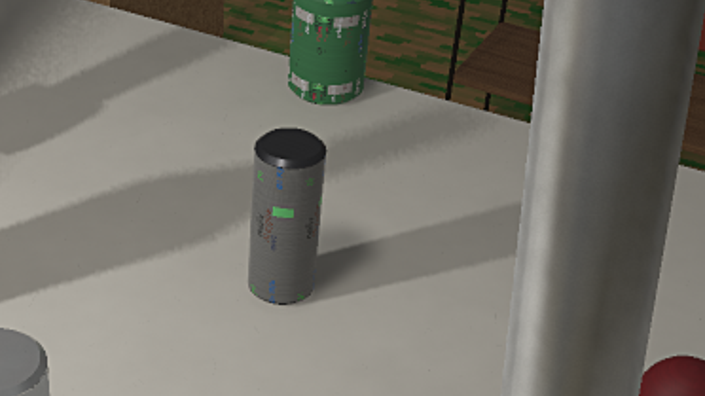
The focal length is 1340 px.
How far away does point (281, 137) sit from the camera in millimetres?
996

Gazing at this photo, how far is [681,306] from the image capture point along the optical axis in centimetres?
109.0

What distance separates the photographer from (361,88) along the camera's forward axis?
4.303ft

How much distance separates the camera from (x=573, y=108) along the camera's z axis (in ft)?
1.598
